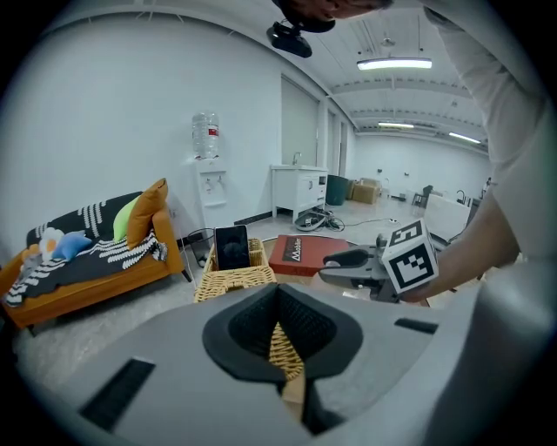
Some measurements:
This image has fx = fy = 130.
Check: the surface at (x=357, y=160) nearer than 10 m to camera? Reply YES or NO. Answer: YES
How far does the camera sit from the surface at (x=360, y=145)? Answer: 5.16 m
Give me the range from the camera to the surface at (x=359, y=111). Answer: 3.57 m
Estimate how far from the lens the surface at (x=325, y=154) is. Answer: 3.31 m
